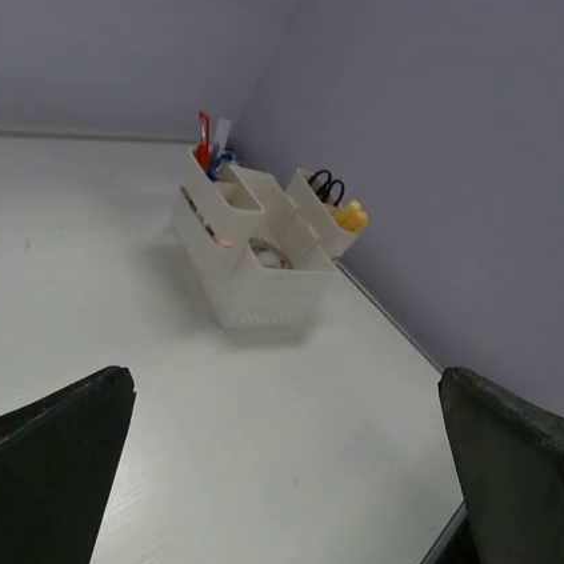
For the white organiser at column 243, row 206, is its width over 0.4 meters?
[A] Yes [B] No
[B] No
If you stretched a string from the small black-handled scissors at column 323, row 191 straight to the white organiser at column 243, row 206, how long would it be?
[A] 0.155 meters [B] 0.279 meters [C] 0.048 meters [D] 0.086 meters
[A] 0.155 meters
